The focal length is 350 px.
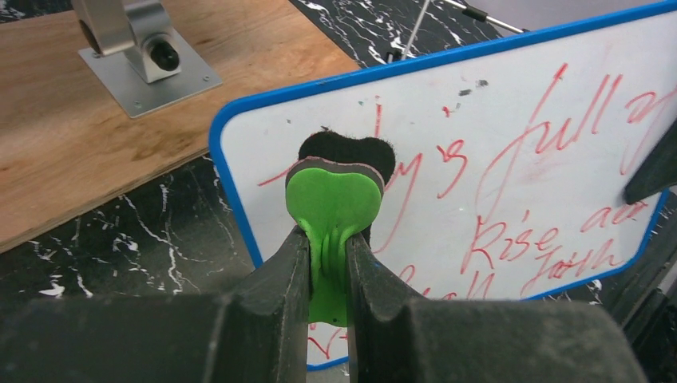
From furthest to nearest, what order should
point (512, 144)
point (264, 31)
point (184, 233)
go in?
point (264, 31)
point (184, 233)
point (512, 144)

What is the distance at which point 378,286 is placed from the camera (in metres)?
0.084

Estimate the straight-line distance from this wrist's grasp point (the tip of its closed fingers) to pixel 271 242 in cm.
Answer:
5.6

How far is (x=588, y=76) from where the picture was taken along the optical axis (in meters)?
0.187

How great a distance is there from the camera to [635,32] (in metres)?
0.179

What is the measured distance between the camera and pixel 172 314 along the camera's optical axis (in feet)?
0.109

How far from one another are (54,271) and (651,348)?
55.9cm

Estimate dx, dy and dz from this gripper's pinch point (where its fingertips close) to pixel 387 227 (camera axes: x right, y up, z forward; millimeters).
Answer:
(36, -2, 58)

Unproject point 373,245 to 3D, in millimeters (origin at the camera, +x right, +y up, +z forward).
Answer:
(25, -31, 212)

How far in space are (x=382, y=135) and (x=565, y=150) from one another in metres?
0.121

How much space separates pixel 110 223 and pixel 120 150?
0.066 metres

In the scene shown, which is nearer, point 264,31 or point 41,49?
point 41,49

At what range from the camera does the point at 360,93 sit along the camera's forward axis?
0.540 ft

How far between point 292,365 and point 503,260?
21.9 cm

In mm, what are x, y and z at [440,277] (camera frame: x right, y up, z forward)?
(76, -58, 241)

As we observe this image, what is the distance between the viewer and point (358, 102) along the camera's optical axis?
0.167 m

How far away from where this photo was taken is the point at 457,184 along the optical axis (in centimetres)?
20.4

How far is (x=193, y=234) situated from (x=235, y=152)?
154 mm

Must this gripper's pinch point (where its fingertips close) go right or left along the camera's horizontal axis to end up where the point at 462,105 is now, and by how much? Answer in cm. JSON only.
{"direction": "right", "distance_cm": 7.0}

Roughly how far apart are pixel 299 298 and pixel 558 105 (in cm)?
18.9

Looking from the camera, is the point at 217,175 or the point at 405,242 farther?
the point at 217,175

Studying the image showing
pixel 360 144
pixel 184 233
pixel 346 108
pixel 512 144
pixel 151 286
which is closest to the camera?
pixel 360 144

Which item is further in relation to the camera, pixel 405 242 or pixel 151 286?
pixel 151 286

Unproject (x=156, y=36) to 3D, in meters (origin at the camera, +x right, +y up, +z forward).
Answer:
(-0.158, 0.142, 0.306)

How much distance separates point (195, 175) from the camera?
32.0 centimetres

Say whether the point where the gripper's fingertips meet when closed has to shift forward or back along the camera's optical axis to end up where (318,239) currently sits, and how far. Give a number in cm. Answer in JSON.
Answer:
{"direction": "back", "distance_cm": 2.5}

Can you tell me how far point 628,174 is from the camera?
23.2 centimetres
